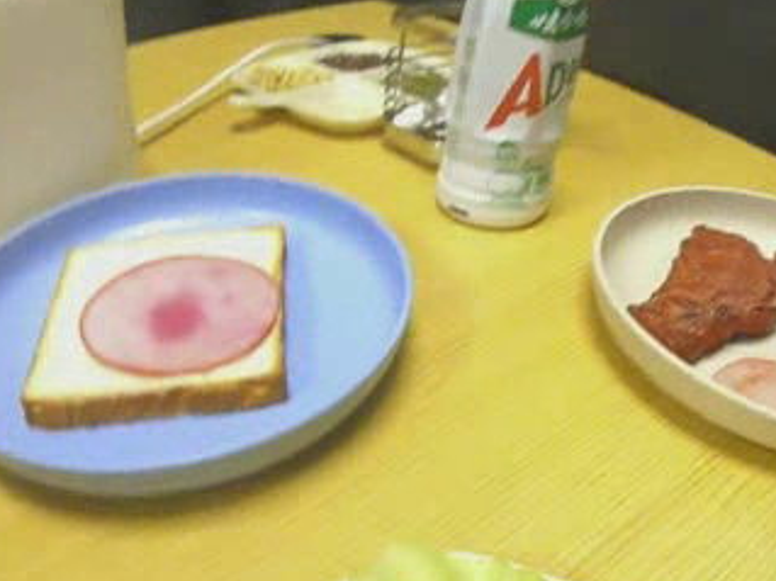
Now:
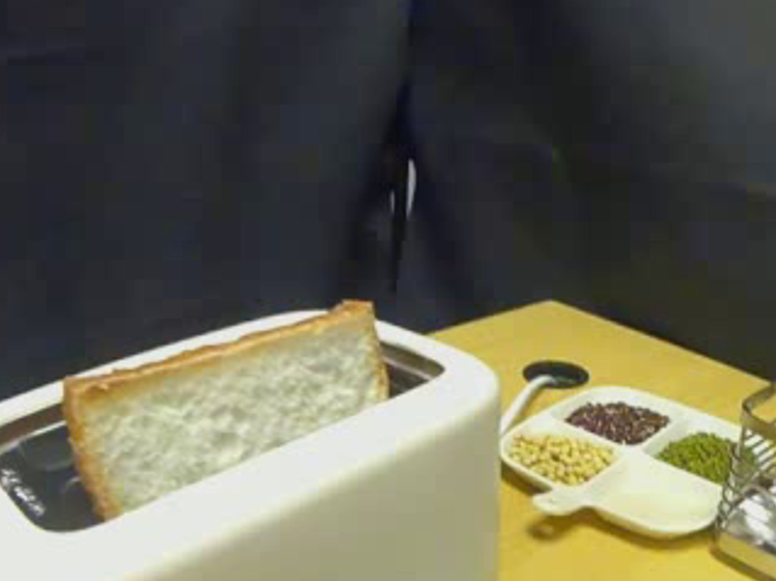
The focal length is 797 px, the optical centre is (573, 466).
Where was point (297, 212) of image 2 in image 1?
out of view
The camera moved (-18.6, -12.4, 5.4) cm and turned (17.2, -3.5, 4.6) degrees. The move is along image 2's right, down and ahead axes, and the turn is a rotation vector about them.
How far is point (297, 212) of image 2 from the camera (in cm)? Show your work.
Same point in image 1: out of view, so can't triangulate
Depth ~ 85.5 cm
